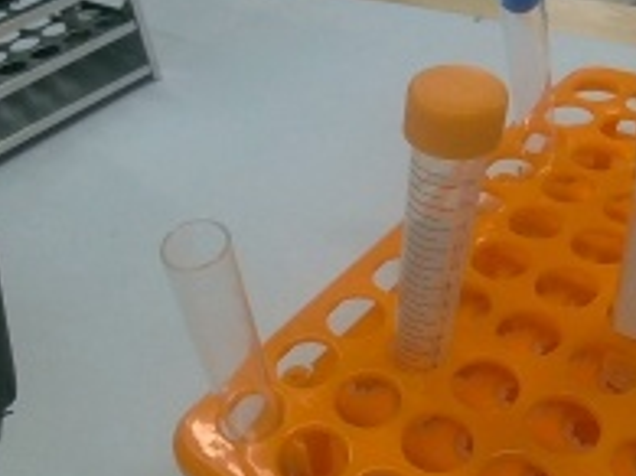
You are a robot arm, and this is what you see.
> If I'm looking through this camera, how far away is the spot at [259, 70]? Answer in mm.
about 464mm
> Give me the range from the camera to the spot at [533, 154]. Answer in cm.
about 26.8cm
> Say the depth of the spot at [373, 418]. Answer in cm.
about 19.4cm
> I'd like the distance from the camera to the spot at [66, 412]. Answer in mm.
about 264mm
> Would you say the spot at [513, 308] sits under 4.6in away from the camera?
nope
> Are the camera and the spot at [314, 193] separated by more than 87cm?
nope
